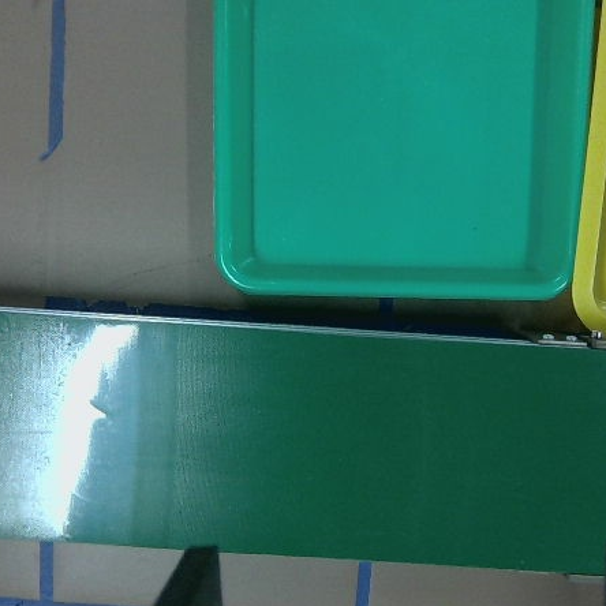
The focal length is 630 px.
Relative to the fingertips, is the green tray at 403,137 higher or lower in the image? higher
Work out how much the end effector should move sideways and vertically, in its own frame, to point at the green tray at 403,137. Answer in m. right: 0.017 m / up: 0.160 m
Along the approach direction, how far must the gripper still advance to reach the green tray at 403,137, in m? approx. 0.311 m
